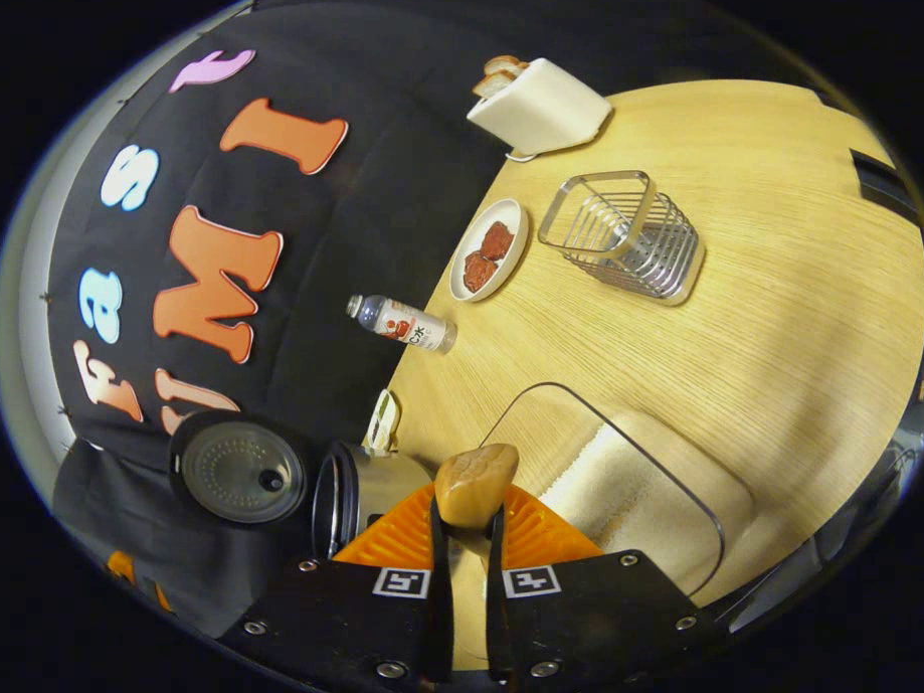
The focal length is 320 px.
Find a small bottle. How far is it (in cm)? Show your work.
Position in the image: (401, 324)
Endpoints: (348, 304), (452, 339)
Apparent span = √((452 - 348)² + (339 - 304)²) = 110 px
True span ≈ 18.0 cm
Distance = focal length × true span / apparent span = 320 × 18.0 / 110 = 52.4 cm
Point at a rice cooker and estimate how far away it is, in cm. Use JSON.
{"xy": [360, 483], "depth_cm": 27.7}
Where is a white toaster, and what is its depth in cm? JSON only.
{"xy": [536, 106], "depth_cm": 30.5}
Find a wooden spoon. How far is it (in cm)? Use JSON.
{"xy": [476, 485], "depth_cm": 10.0}
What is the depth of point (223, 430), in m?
0.355
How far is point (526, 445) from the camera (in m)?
0.304
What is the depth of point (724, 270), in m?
0.177
